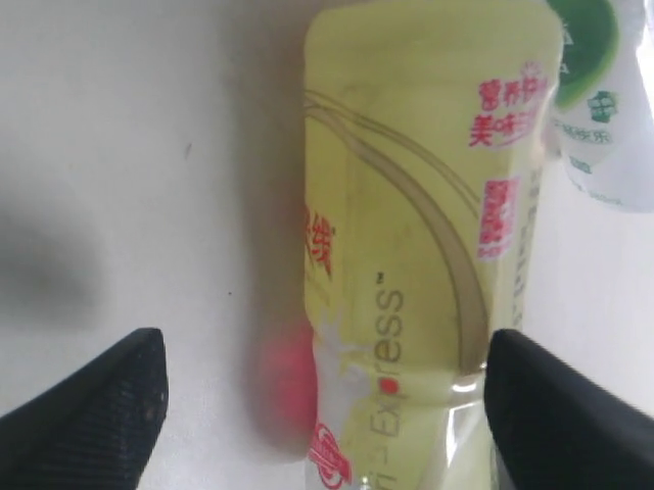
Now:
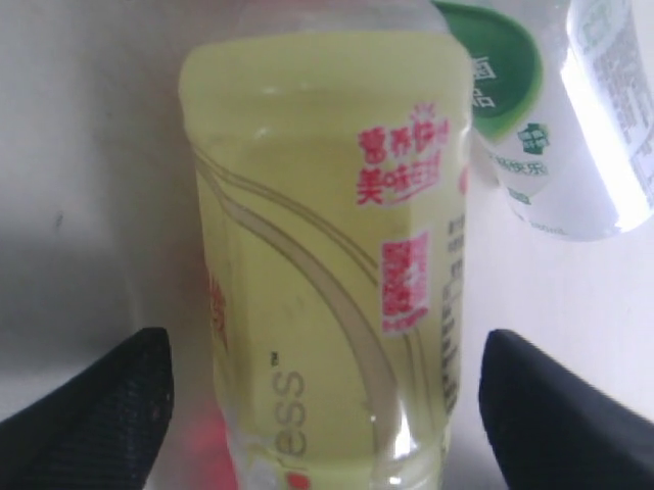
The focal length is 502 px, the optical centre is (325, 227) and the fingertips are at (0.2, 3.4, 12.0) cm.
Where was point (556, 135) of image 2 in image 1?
[624, 104]
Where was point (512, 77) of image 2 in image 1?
[589, 44]
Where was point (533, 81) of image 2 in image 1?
[608, 50]
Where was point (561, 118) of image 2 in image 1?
[631, 89]
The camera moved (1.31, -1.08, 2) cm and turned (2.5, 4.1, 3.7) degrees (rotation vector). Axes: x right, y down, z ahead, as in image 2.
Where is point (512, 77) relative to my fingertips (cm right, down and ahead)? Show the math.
Match in image 1: (589, 44)
Lens distortion: small, but the shift is too small to rely on once the turn is undone
Depth by eye ≈ 15.3 cm
Right of the camera = (x − centre x) × depth ÷ focal length = (512 − 325) × 15.3 ÷ 502 = 5.7 cm
Down from the camera = (y − centre y) × depth ÷ focal length = (77 − 227) × 15.3 ÷ 502 = -4.6 cm
From the fingertips = (right, down, depth) − fingertips = (5.7, -4.6, 15.3) − (0.2, 3.4, 12.0) = (5.5, -8.0, 3.3) cm
Would the fingertips close on that exact spot? no
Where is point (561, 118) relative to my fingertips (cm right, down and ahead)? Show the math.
Match in image 1: (631, 89)
Lens distortion: small
With the camera's turn undone = (631, 89) rotated by (-2.5, -4.1, -3.7) degrees = (572, 100)
Shift in y = 100 − 118 = -18 px
Pixels from centre = 100 − 227 = -127 px
Depth = (focal length × move down − pixels from centre × move ahead) ÷ shift = (502 × (-1.08) − (-127) × 2) ÷ (-18) = (-542.16 − (-254)) ÷ (-18) = -288.16 ÷ (-18) = 16.0 cm
Right of the camera = (x − centre x) × depth ÷ focal length = (561 − 325) × 16.0 ÷ 502 = 7.5 cm
Down from the camera = (y − centre y) × depth ÷ focal length = (118 − 227) × 16.0 ÷ 502 = -3.5 cm
From the fingertips = (right, down, depth) − fingertips = (7.5, -3.5, 16.0) − (0.2, 3.4, 12.0) = (7.3, -6.9, 4.0) cm
Would the fingertips close on that exact spot? no
